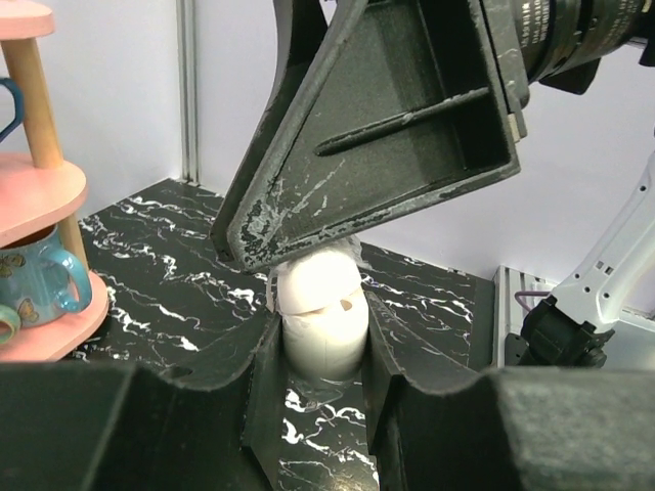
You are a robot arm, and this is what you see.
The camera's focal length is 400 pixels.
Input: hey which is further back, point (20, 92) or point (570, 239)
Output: point (570, 239)
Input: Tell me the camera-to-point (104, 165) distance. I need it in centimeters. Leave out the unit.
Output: 73.8
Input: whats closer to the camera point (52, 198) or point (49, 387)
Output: point (49, 387)
